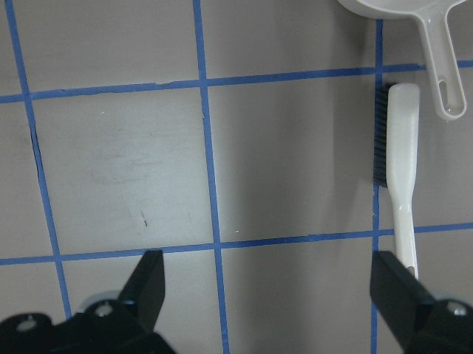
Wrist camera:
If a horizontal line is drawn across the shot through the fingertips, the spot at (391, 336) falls below it.
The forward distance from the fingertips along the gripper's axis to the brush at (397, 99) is 292 mm.
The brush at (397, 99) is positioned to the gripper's right.
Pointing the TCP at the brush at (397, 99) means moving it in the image up.
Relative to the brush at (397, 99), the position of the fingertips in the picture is lower.
